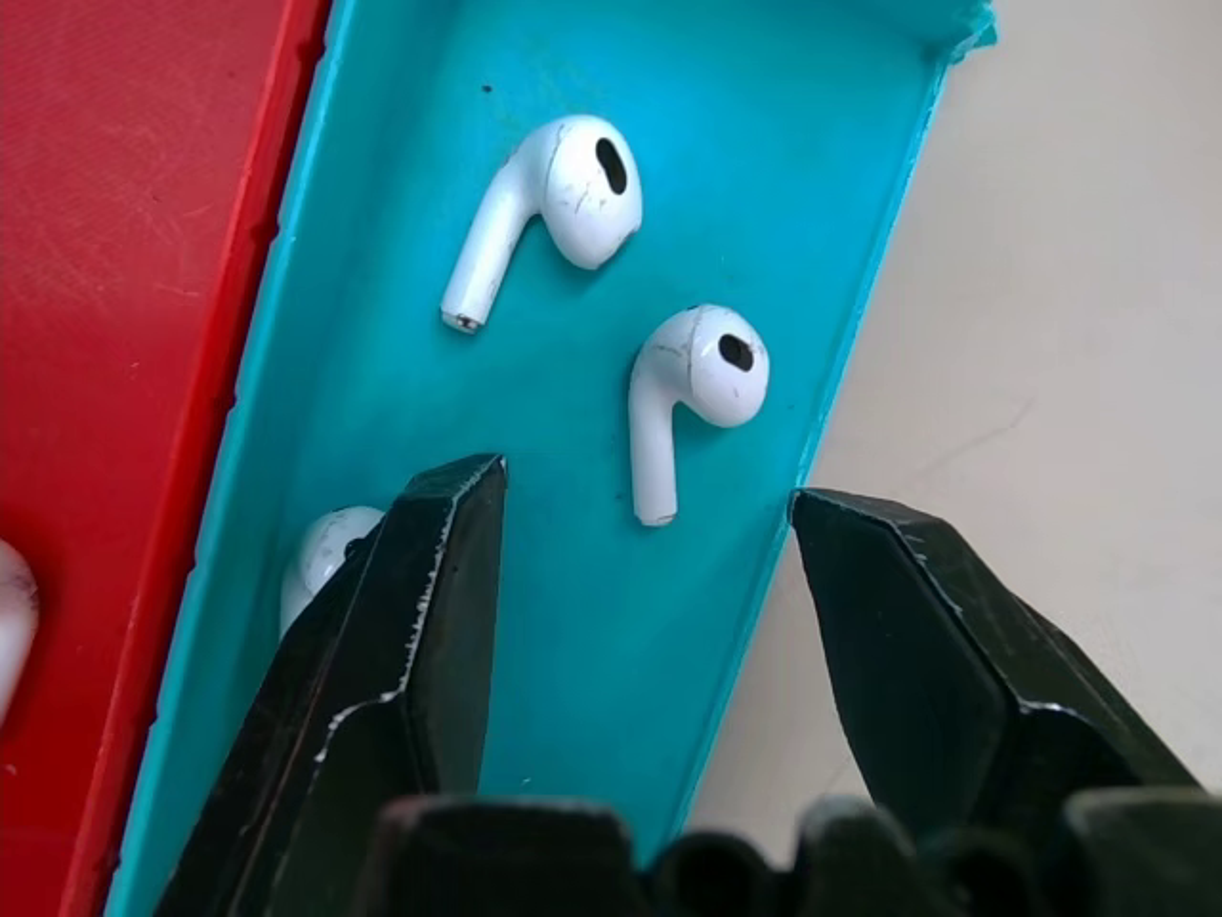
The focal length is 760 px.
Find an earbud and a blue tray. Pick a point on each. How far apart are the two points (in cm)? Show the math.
Earbud: at (569, 172), depth ≈ 8.9 cm
Blue tray: at (774, 119), depth ≈ 10.4 cm
Difference across the image ≈ 3.0 cm
Depth difference = 10.4 - 8.9 = 1.5 cm
Distance = √(difference across the image² + depth difference²) = √(3.0² + 1.5²) = 3.4 cm
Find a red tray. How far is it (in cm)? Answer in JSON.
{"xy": [149, 113], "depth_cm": 8.6}
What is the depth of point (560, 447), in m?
0.10
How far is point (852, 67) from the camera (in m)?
0.10
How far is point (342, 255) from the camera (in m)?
0.09
